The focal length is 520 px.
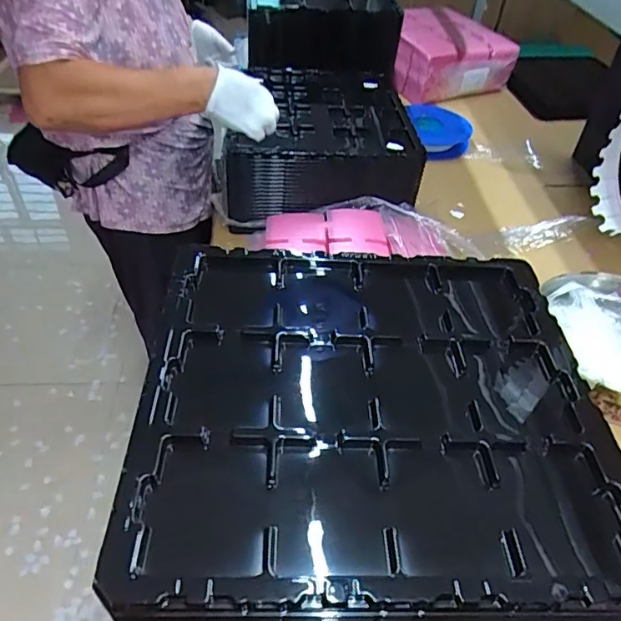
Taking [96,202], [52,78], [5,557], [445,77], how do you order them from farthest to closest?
[445,77] → [5,557] → [96,202] → [52,78]

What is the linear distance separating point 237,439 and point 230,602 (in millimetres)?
111

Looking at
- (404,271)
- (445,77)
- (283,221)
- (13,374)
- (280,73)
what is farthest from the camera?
(13,374)

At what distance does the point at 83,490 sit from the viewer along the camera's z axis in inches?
55.54

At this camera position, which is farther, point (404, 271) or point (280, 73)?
point (280, 73)

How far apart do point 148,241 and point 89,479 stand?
0.774 metres

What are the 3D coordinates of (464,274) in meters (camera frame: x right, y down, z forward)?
(0.170, -0.040, 0.571)

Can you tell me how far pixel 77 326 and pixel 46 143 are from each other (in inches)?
41.41

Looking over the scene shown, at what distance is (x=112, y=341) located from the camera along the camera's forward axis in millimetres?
1816

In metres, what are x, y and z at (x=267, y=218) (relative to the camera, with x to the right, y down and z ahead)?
(-0.078, -0.167, 0.935)

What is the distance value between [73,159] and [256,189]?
0.353 meters

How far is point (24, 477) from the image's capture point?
1427mm

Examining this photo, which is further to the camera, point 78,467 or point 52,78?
point 78,467

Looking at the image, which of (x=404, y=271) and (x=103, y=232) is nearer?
(x=404, y=271)

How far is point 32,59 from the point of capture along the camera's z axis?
0.743 metres

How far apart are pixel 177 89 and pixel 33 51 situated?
0.200 meters

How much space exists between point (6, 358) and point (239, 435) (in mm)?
1673

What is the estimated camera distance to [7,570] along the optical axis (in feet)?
4.121

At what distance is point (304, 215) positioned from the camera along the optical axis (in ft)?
3.044

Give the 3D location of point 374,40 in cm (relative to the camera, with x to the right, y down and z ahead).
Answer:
(14.9, -63.1, 120.8)

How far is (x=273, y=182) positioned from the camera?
2.994 feet

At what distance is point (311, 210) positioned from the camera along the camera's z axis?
0.939 metres

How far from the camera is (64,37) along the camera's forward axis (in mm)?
746
